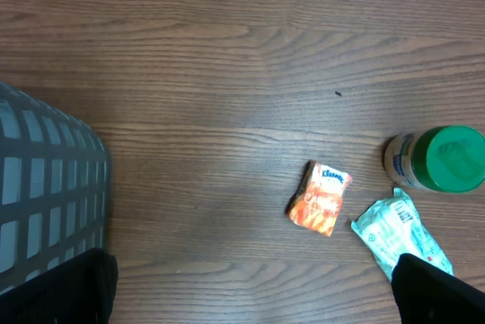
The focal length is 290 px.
Is the x-value of the orange tissue pack larger than that of the green-lidded jar in the image?
A) yes
B) no
=> B)
Which direction, left or right from the camera's perspective, does the orange tissue pack travel if someone pushes it directly toward the green-lidded jar?
A) left
B) right
=> B)
A puck slides from the grey basket @ <39, 162> horizontally toward the right border of the image. Will it go over the image's central vertical line?
A) yes
B) no
=> A)
